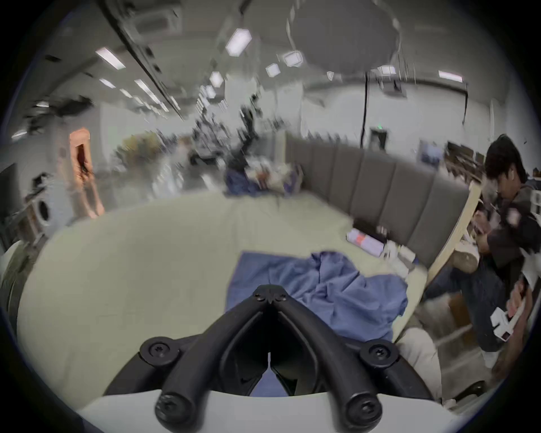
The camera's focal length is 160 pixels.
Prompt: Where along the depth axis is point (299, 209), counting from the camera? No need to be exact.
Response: 76 centimetres

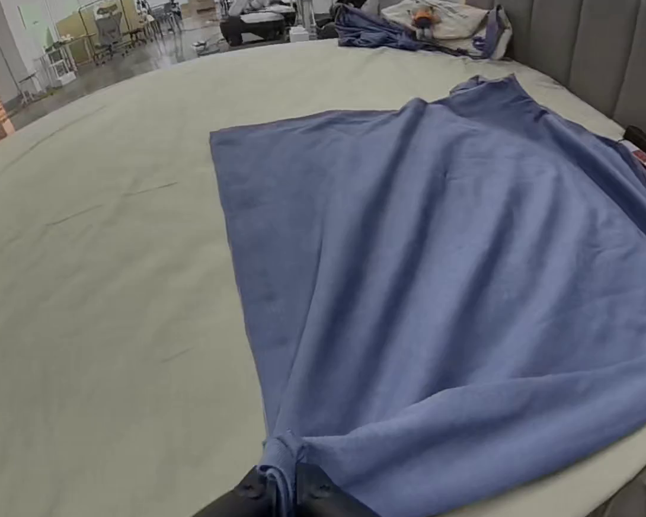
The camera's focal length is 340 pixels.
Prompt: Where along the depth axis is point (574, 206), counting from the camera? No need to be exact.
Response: 29 centimetres

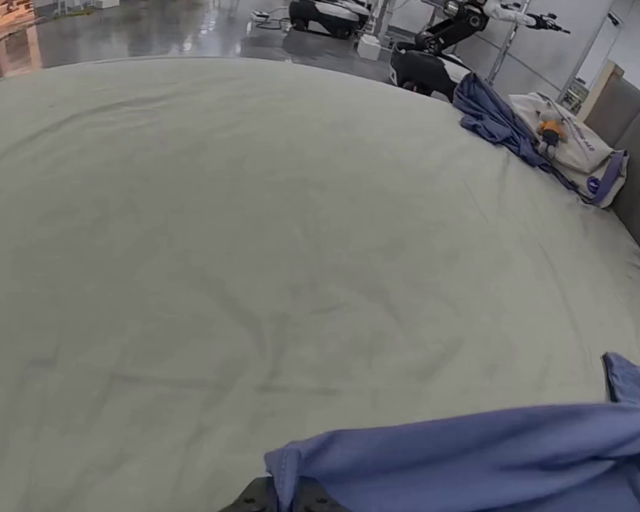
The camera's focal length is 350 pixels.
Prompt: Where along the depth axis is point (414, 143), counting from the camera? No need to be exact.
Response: 59 centimetres

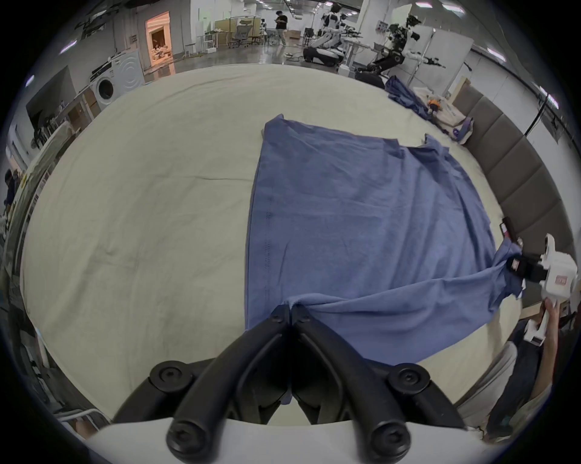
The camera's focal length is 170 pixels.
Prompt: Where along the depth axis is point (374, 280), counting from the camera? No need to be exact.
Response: 17 centimetres

